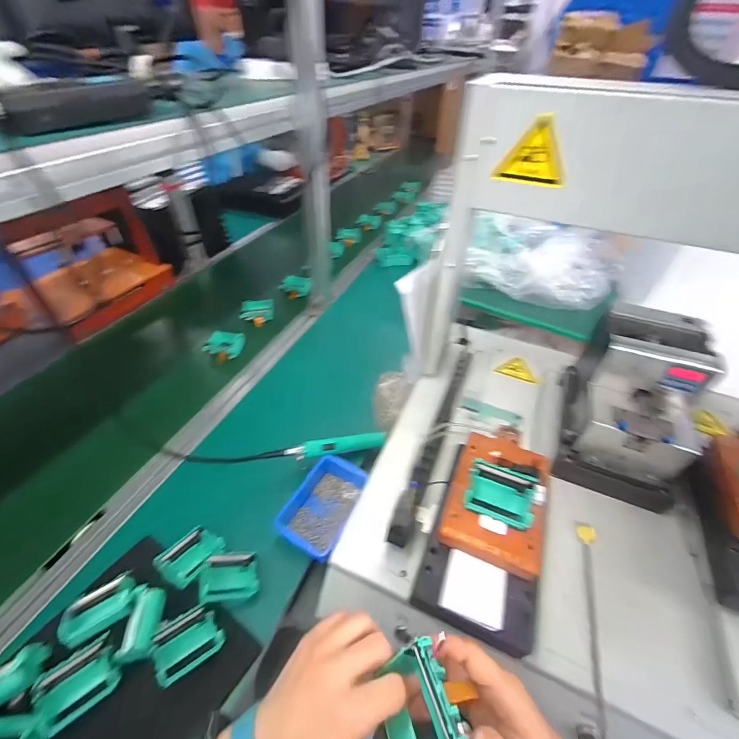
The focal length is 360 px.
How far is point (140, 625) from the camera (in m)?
0.426
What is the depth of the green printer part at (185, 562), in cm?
51.3
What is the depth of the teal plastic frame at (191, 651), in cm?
43.6
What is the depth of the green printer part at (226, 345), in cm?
86.6
